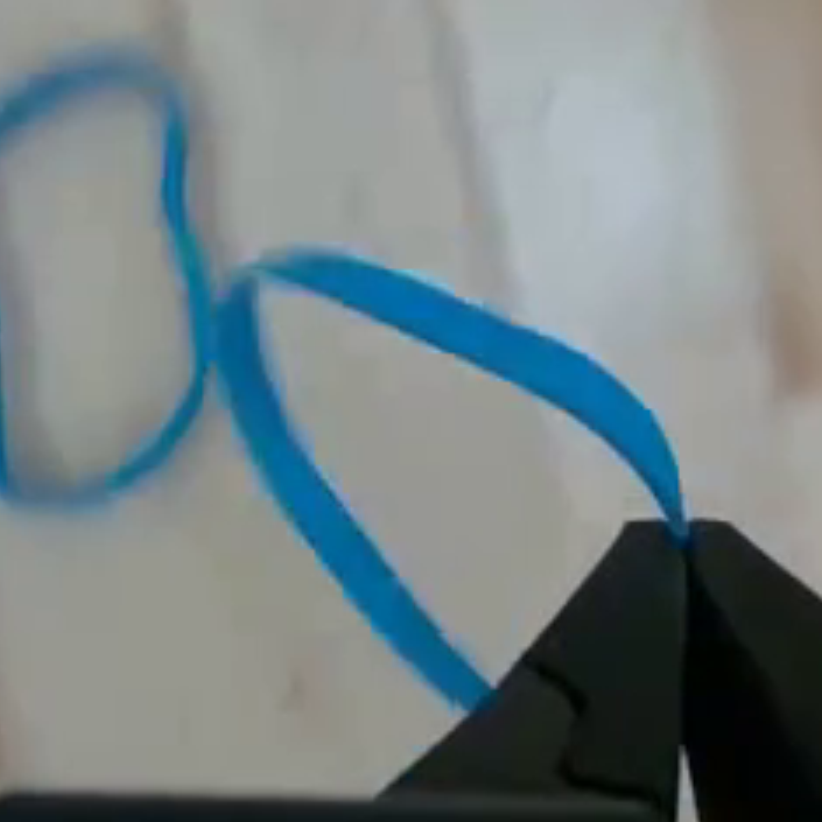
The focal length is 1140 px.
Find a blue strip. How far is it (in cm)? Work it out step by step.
Location: (96, 71)
Edges: (53, 66), (113, 499)
Apparent span = sqrt((113 - 53)^2 + (499 - 66)^2) = 437 px
Actual span: about 6.9 cm
Depth = focal length * actual span / apparent span = 1140 * 6.9 / 437 = 18.0 cm
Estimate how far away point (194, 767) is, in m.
0.183
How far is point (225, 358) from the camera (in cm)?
18.4
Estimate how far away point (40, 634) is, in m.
0.178
